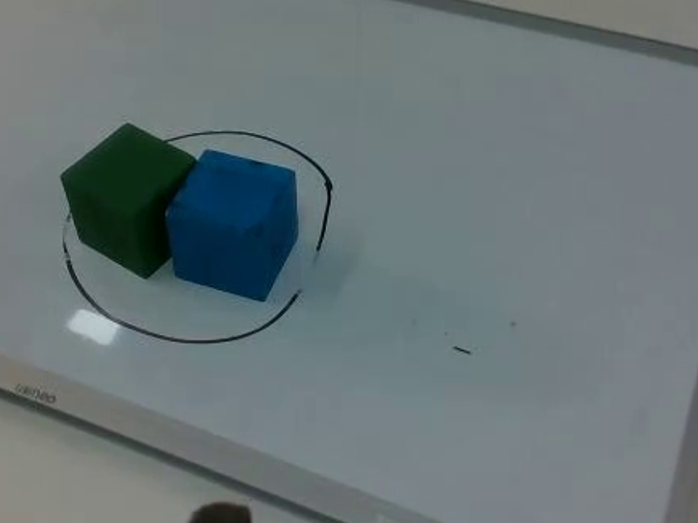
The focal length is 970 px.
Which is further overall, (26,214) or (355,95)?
(355,95)

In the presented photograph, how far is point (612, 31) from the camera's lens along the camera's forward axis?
25.72 inches

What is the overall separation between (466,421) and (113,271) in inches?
7.76

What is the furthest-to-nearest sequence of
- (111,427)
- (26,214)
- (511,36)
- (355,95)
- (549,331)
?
(511,36)
(355,95)
(26,214)
(549,331)
(111,427)

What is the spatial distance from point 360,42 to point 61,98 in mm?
193

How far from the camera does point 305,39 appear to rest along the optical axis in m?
0.65

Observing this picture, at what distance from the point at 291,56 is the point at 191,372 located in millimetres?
256

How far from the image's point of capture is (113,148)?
1.618ft

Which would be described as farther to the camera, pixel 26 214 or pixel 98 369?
pixel 26 214

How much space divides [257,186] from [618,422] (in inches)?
7.79

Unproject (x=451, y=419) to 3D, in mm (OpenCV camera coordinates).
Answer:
(46, 72, 444)

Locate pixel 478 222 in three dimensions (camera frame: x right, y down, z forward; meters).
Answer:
(0.070, -0.021, 0.532)

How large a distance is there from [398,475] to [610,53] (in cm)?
34.1

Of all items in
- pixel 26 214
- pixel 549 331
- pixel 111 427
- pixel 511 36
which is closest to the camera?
pixel 111 427

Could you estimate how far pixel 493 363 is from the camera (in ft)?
1.53

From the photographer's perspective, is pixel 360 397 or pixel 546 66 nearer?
pixel 360 397

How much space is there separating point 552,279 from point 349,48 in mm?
224

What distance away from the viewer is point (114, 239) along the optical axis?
19.11 inches

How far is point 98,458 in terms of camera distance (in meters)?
0.43

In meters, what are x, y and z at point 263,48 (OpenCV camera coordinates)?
(-0.055, -0.137, 0.638)

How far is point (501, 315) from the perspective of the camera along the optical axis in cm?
48.7

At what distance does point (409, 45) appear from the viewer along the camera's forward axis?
64.2cm

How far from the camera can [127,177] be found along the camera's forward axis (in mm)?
478
